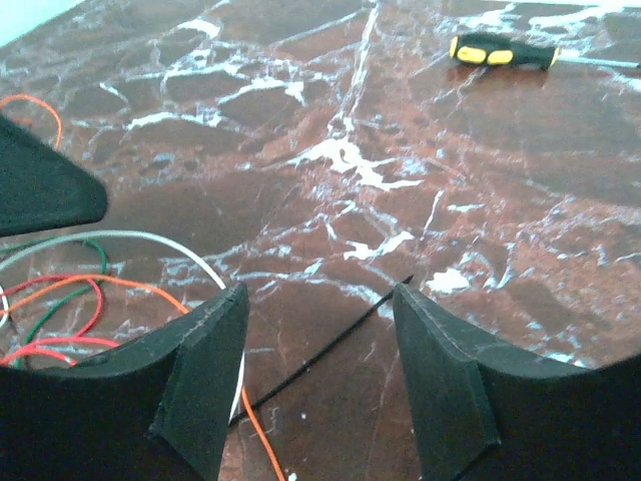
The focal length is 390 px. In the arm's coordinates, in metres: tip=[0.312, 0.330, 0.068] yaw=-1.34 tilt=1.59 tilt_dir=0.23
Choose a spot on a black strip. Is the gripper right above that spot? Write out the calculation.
Black strip: at (386, 298)
Spot straight below the gripper: (324, 356)
Gap right in the picture ~ 0.033 m
Gap up in the picture ~ 0.031 m
Picture right, in the arm's axes = (cos(yaw), sin(yaw)) = (cos(-1.34), sin(-1.34)) = (0.229, -0.973)
Picture up, in the arm's axes = (-sin(yaw), cos(yaw)) = (0.973, 0.229)
Move = gap right * picture right + gap up * picture up = 0.033 * (0.229, -0.973) + 0.031 * (0.973, 0.229) = (0.038, -0.025) m
Goal = tip + move = (0.312, 0.330) + (0.038, -0.025) = (0.350, 0.305) m
Distance to move = sqrt(0.038**2 + (-0.025)**2) = 0.045 m
Lined up (within 0.02 m)? 0.045 >= 0.02, so no
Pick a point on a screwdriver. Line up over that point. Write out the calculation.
Screwdriver: at (477, 49)
Spot straight below the gripper: (324, 356)
Gap right in the picture ~ 0.132 m
Gap up in the picture ~ 0.251 m
Picture right, in the arm's axes = (cos(yaw), sin(yaw)) = (cos(-1.34), sin(-1.34)) = (0.229, -0.973)
Picture up, in the arm's axes = (-sin(yaw), cos(yaw)) = (0.973, 0.229)
Move = gap right * picture right + gap up * picture up = 0.132 * (0.229, -0.973) + 0.251 * (0.973, 0.229) = (0.274, -0.071) m
Goal = tip + move = (0.312, 0.330) + (0.274, -0.071) = (0.586, 0.259) m
Distance to move = sqrt(0.274**2 + (-0.071)**2) = 0.283 m
Lined up before the move (within 0.02 m)? 0.283 >= 0.02, so no
